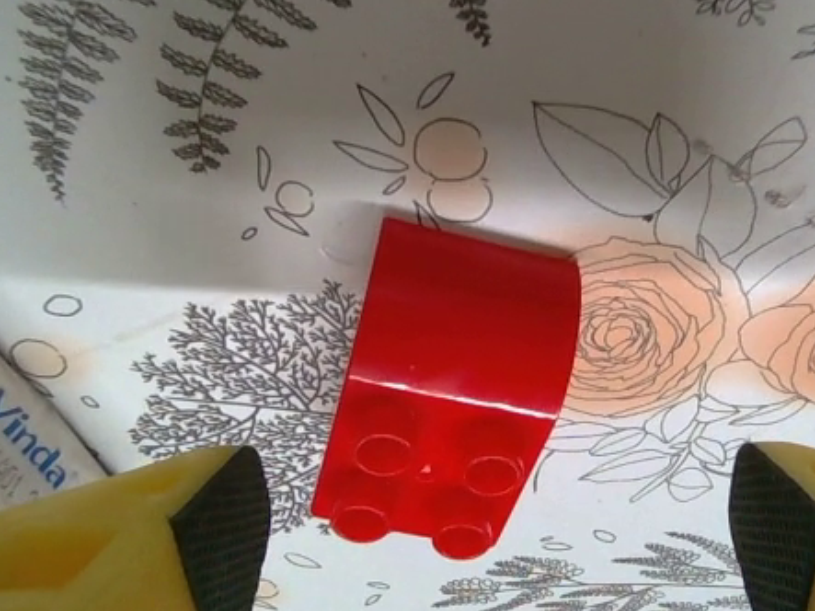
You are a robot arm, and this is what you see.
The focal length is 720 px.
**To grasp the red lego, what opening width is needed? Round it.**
~3 centimeters

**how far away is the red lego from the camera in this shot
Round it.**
~10 centimeters

